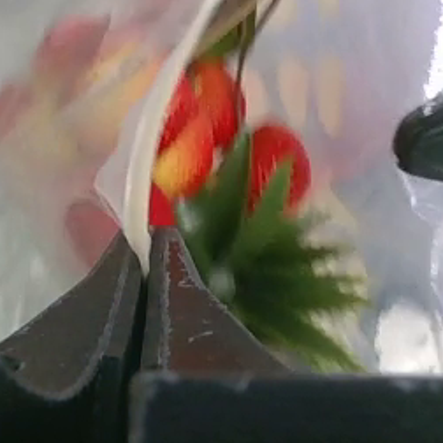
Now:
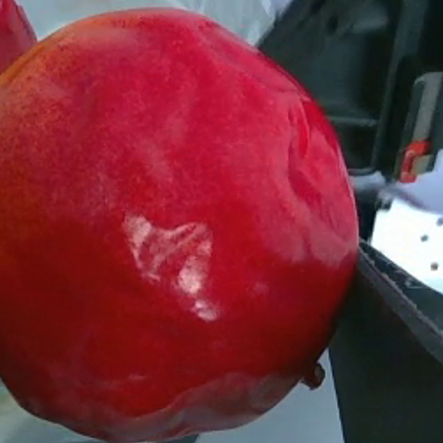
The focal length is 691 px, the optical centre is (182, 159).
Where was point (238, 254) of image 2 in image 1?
moved
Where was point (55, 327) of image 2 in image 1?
moved
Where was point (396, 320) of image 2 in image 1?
on the gripper
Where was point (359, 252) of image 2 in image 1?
on the gripper
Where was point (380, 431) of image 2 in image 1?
on the gripper
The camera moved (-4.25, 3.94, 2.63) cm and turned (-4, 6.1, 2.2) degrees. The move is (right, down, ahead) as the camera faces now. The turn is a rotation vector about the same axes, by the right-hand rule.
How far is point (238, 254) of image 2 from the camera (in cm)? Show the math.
Same point in image 1: it moved, so can't triangulate
Depth ≈ 10.1 cm
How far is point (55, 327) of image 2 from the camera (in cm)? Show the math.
Same point in image 1: it moved, so can't triangulate
Depth ≈ 9.8 cm
